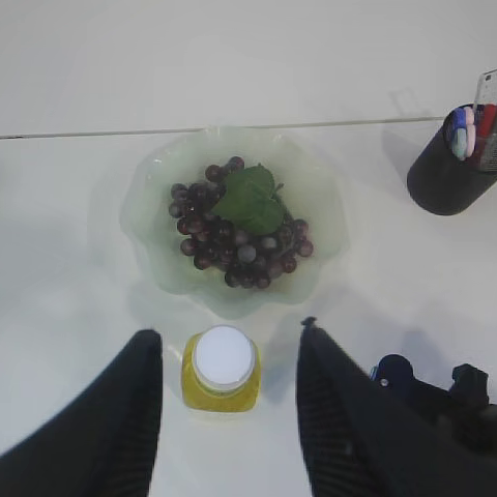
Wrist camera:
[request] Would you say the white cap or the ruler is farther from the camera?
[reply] the ruler
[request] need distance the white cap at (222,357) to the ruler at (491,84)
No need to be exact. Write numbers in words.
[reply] sixteen inches
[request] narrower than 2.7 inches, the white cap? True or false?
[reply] true
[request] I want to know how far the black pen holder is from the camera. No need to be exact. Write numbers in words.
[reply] twenty inches
